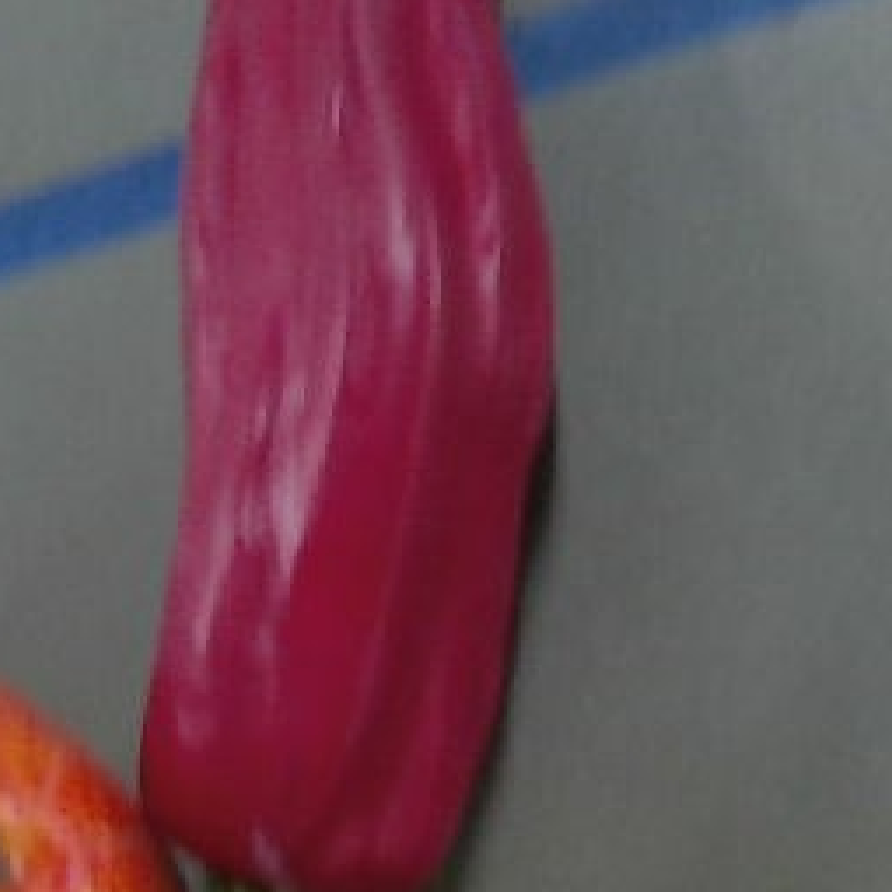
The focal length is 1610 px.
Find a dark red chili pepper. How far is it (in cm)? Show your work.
Location: (362, 215)
Endpoints: (192, 401), (544, 427)
Apparent size = sqrt((544 - 192)**2 + (427 - 401)**2) = 353 px
Physical size ~ 3.8 cm
Distance = focal length * physical size / apparent size = 1610 * 3.8 / 353 = 17.3 cm
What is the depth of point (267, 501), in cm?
16.6
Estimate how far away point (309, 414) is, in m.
0.166
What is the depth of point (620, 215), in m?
0.196
